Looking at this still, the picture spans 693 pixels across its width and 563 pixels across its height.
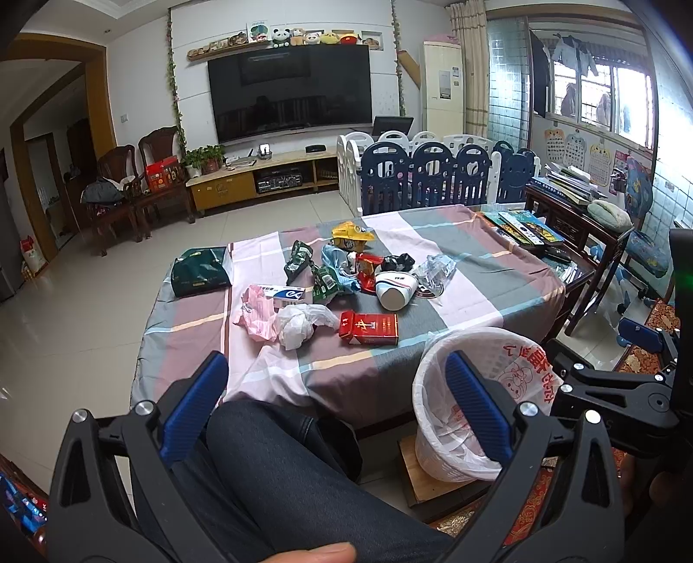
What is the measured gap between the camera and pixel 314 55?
198.3 cm

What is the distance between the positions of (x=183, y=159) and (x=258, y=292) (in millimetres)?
2400

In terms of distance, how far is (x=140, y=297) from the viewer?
4.742ft

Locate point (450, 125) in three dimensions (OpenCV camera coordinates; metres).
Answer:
(1.241, -1.649, 2.343)

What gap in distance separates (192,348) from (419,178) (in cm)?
178.4

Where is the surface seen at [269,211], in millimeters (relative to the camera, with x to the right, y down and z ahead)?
(-585, -590, 2270)

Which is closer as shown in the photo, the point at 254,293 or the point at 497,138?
the point at 254,293

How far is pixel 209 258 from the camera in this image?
58.3cm

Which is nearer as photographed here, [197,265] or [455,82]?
[197,265]

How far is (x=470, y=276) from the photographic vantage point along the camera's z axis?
57.4 centimetres

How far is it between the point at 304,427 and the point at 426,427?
171mm

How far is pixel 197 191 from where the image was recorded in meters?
2.157

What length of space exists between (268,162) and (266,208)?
44.3 cm

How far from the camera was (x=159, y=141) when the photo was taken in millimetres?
2098

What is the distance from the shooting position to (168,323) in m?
0.507

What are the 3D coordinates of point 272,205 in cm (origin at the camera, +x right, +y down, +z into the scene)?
(-58.8, -68.7, 238.7)

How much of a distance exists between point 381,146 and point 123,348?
1.997m

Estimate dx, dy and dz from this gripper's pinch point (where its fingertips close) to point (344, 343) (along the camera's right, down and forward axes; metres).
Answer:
(0.015, 0.078, 0.322)

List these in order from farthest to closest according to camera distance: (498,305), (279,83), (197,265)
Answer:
(279,83) → (197,265) → (498,305)

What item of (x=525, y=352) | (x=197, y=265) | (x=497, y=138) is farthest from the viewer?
(x=497, y=138)

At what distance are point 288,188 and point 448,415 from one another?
7.767 feet

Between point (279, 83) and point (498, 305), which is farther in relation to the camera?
point (279, 83)

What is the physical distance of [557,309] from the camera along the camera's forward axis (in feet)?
1.694

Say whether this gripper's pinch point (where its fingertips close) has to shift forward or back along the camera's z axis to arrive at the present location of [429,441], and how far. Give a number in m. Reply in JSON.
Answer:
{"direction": "forward", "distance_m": 0.156}

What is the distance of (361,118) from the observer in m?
2.514

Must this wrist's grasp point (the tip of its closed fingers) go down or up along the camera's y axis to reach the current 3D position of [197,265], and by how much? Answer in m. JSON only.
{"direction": "up", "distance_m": 0.065}

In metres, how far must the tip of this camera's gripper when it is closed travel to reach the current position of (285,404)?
0.301
